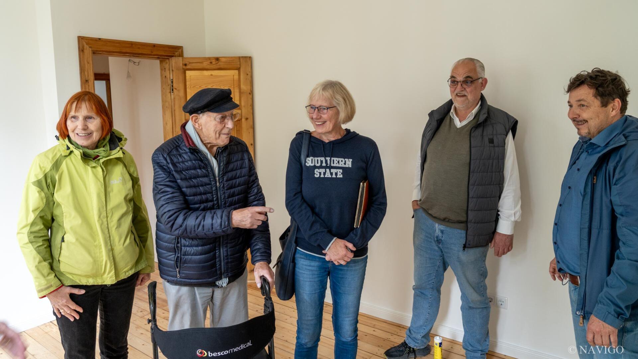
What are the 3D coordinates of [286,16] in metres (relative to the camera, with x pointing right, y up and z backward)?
(-0.28, 1.42, -3.82)

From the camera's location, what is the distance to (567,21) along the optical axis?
8.41 feet

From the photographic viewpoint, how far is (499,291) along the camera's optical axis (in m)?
2.97

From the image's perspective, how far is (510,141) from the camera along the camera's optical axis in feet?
8.32

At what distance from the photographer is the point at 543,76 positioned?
267cm

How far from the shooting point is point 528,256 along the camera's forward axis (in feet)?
9.29

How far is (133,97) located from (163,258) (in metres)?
3.68

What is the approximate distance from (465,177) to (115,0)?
3.17 m

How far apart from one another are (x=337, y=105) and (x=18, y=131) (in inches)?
100

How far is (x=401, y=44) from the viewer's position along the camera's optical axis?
10.5ft

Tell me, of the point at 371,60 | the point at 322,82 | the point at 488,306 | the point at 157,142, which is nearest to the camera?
the point at 322,82

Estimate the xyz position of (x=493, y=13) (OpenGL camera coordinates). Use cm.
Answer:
(112, 106, -280)

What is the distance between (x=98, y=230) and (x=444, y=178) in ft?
6.15

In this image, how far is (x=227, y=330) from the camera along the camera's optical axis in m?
1.54

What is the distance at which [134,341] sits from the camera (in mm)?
3207

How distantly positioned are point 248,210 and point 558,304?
2.12m

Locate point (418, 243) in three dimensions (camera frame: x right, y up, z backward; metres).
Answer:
(0.65, -0.42, -2.86)

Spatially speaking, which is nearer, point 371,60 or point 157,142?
point 371,60

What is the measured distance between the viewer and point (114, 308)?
83.2 inches

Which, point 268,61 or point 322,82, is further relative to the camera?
point 268,61

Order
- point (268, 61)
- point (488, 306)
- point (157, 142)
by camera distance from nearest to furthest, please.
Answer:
point (488, 306)
point (268, 61)
point (157, 142)

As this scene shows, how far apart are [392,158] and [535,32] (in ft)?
4.12
